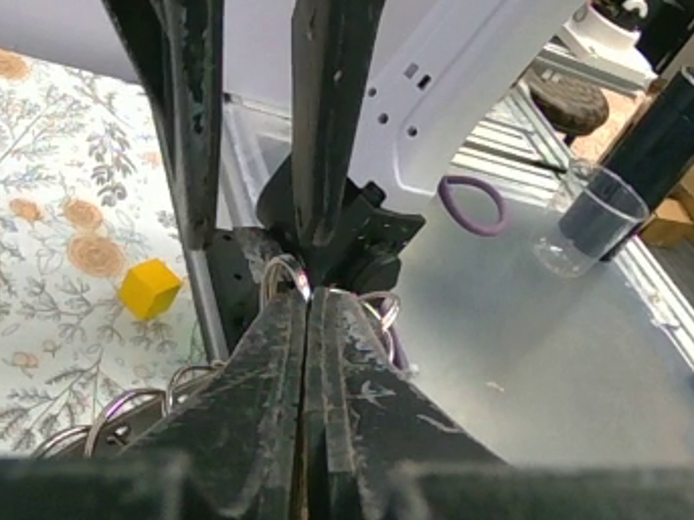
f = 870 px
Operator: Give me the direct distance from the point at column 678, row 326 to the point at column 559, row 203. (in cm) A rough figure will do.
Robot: 17 centimeters
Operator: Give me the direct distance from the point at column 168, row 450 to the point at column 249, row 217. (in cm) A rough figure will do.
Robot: 60 centimeters
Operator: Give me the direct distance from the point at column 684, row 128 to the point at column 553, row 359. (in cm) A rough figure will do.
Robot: 27 centimeters
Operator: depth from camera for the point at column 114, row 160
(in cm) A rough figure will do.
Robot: 65 centimeters
